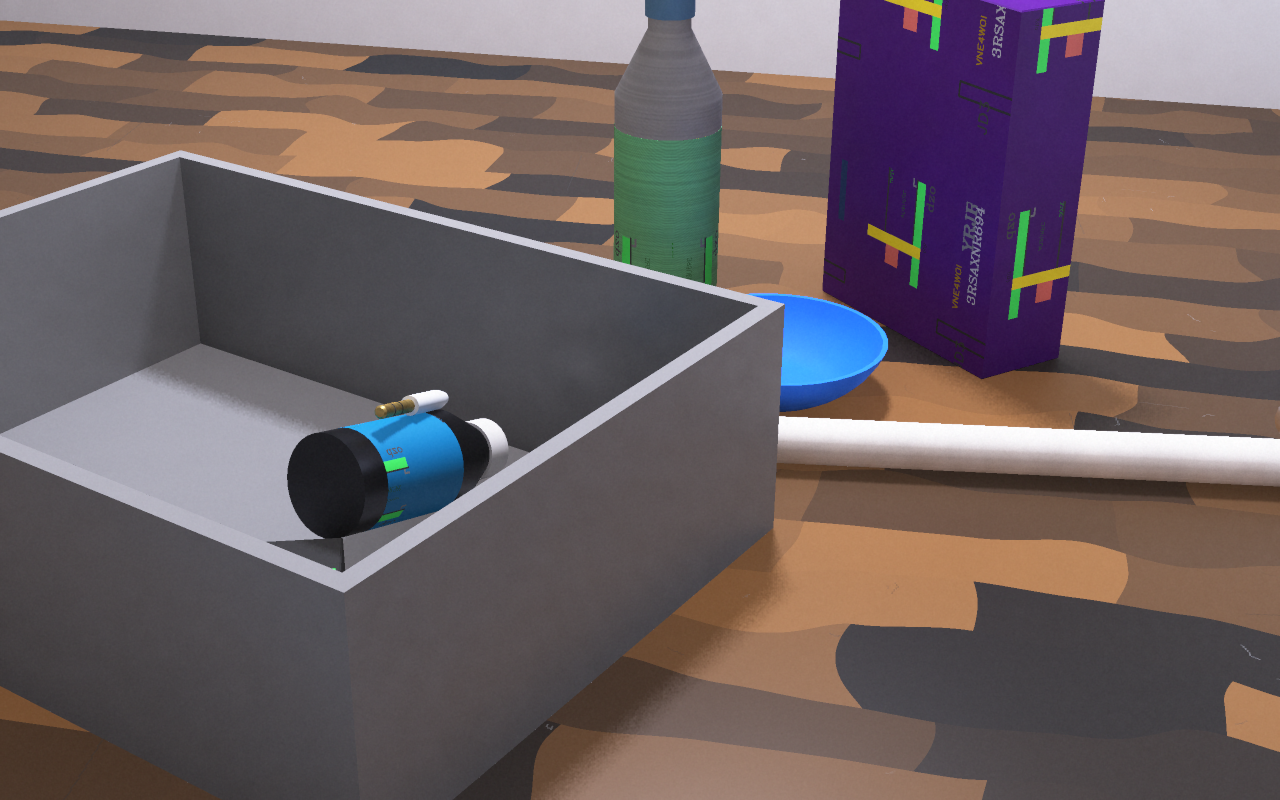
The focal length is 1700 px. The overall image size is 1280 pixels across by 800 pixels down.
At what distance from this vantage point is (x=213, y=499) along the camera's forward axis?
857 millimetres

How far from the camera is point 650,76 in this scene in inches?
39.76

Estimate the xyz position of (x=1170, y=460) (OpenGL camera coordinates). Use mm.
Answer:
(272, -31, -874)

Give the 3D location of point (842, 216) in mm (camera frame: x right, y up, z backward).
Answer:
(129, 116, -1082)

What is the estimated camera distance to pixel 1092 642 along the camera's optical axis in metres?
0.756

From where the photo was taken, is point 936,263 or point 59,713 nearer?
point 59,713

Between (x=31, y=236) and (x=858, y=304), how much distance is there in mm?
498

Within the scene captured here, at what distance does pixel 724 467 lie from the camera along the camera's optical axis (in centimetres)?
78.1

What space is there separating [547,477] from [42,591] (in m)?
0.206

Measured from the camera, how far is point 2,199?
1.263 m

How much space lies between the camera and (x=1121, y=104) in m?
1.519

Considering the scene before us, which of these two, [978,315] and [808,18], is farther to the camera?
[808,18]

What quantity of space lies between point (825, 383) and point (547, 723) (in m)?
0.295

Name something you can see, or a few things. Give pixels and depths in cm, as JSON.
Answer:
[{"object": "bottle", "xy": [390, 470], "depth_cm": 77.3}]

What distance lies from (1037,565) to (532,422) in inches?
10.57

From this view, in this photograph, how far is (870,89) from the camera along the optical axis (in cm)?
102.9

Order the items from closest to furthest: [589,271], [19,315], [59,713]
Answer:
[59,713], [589,271], [19,315]

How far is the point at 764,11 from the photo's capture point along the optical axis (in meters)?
1.575
